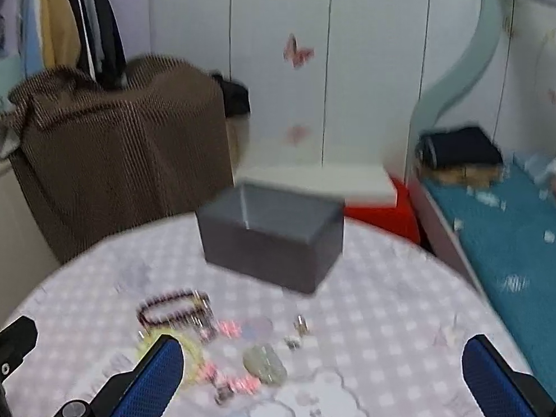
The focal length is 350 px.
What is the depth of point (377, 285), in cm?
36.8
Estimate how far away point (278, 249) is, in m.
0.334
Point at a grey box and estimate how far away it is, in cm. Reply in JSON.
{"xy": [265, 233], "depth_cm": 33.0}
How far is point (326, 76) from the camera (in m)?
1.298
